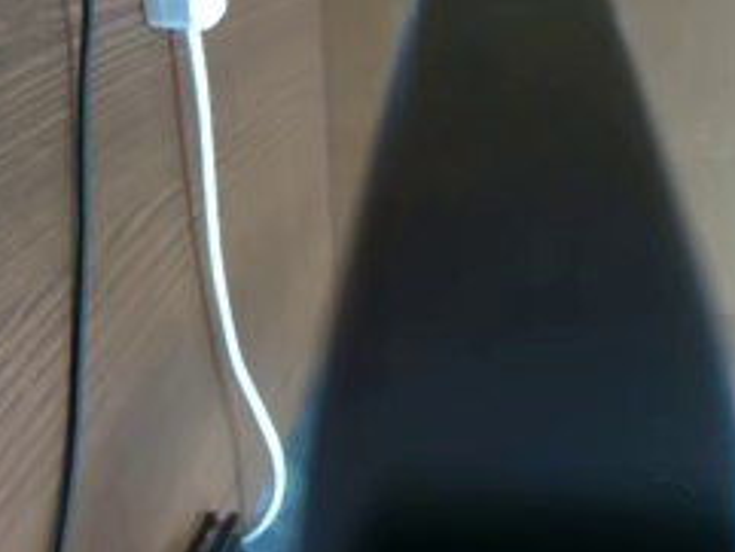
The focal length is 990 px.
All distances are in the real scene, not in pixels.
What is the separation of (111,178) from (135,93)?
0.164 ft

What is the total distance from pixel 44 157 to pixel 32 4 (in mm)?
56

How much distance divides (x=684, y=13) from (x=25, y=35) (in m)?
0.617

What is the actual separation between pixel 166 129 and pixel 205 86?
0.036 metres

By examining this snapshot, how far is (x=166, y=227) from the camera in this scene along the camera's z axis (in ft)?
1.758

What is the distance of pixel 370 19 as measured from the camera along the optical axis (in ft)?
2.929

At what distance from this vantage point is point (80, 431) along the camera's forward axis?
1.452ft

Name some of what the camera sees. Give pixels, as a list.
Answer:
- phone (516, 437)
- black cable (80, 288)

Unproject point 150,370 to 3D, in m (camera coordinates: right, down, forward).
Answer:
(-0.107, 0.049, 0.519)

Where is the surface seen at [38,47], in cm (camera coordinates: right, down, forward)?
(-12.3, -8.5, 40.7)

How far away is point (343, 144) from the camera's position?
0.934m

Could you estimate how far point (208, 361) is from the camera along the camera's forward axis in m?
0.603

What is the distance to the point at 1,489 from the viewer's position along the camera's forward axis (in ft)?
1.245

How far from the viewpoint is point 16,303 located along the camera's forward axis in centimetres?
39.0

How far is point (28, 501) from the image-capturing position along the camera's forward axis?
15.71 inches
